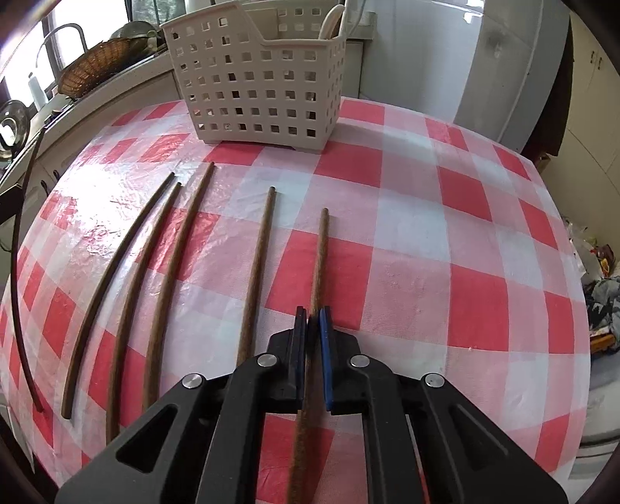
Question: Give the depth of the point at <359, 407> relative to the camera.
Answer: 6.6cm.

Question: I'd like to know the distance between the point at <469, 347> and the point at <300, 161>.
Answer: 19.5cm.

Question: Compute the depth of the point at <323, 159> in camera coordinates.
Answer: 20.1cm.

Question: Which is at a greater distance from the camera, the point at <300, 161> or the point at <380, 376>?
Answer: The point at <300, 161>.

Question: Tell me by how much the point at <176, 134> is farther from the camera than the point at <469, 347>.
Answer: 12.3cm.

Question: Is it more than 19cm from the camera to the point at <212, 352>? True or false?
Answer: False.

Question: I want to know how far the point at <323, 159> is from the point at <359, 407>.
Answer: 19.2cm.

Question: Estimate, in the real 3D scene, the distance from the point at <176, 134> to the point at <212, 352>.
Answer: 26.9cm.

